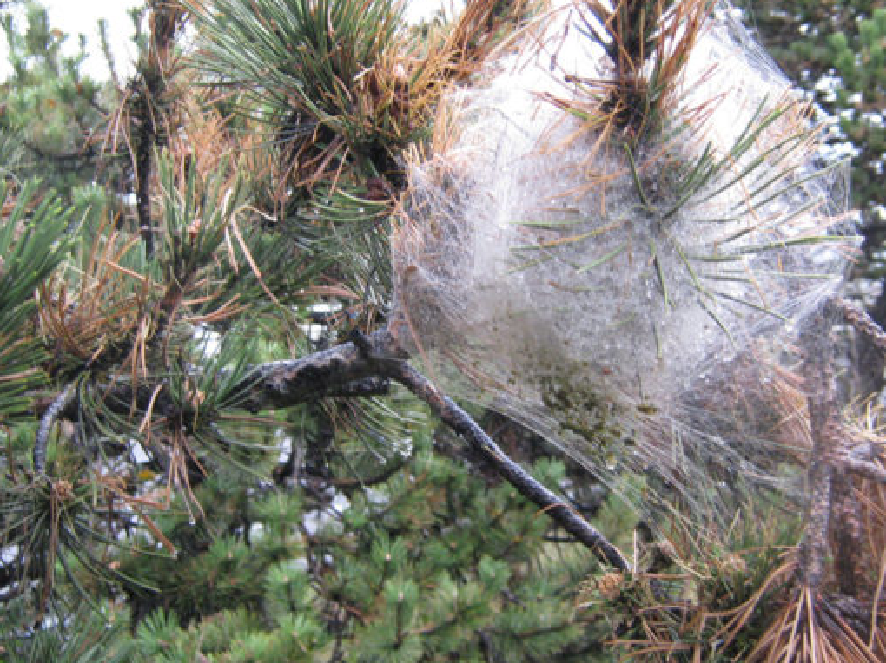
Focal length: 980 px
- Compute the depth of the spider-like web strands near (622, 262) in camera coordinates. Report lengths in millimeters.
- Around 443 mm
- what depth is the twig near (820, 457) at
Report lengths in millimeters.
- Around 464 mm
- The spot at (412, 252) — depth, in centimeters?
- Around 48.8 cm
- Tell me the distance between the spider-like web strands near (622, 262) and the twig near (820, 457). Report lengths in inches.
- Around 5.3 in
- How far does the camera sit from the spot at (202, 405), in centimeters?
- Around 52.2 cm
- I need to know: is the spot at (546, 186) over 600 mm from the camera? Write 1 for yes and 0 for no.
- 0
